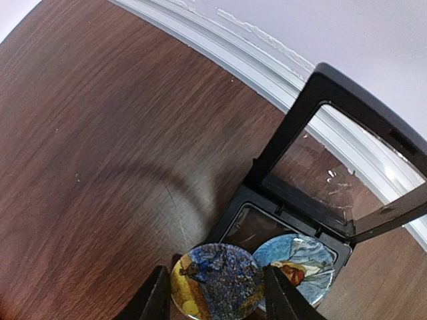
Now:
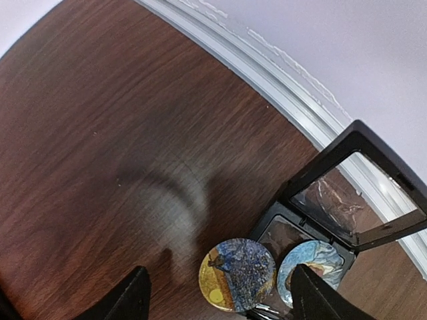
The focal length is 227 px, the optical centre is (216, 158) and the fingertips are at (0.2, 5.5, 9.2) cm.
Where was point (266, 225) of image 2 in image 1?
[233, 216]
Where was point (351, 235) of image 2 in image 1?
[346, 223]
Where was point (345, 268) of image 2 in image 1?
[339, 264]
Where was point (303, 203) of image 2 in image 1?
[278, 186]
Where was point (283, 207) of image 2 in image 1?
[253, 192]
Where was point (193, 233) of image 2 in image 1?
[152, 228]
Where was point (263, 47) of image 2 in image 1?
[234, 25]
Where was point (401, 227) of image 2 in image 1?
[407, 208]
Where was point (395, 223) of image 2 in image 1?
[398, 204]
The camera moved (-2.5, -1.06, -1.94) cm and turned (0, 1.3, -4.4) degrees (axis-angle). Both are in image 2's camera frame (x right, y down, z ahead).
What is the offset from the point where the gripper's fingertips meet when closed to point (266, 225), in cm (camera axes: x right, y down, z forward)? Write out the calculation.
In image 1: (233, 216)
Lens distortion: small
Without the rotation = (233, 216) rotated by (0, -1.3, 4.4) degrees = (223, 217)
Shift in x = 223 - 266 = -43 px
Pixels from centre = 223 - 216 = 7 px
Depth = (focal length * move right - pixels from centre * move ahead) / shift = (227 * (-2.5) - 7 * (-1.94)) / (-43) = (-567.5 - (-13.58)) / (-43) = -553.92 / (-43) = 12.9 cm
Right of the camera ~ 3.0 cm
Down from the camera ~ 4.0 cm
Offset = (right, down, depth) - fingertips = (3.0, 4.0, 12.9) - (0.2, 5.5, 9.2) = (2.8, -1.5, 3.7) cm
Between the fingers? no
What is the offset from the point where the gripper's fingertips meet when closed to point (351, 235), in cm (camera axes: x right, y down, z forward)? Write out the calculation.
In image 1: (346, 223)
Lens distortion: too large to triangulate
Estimated depth ~ 12.2 cm
Right of the camera ~ 8.7 cm
Down from the camera ~ 4.9 cm
Offset = (right, down, depth) - fingertips = (8.7, 4.9, 12.2) - (0.2, 5.5, 9.2) = (8.5, -0.6, 3.0) cm
Between the fingers? no
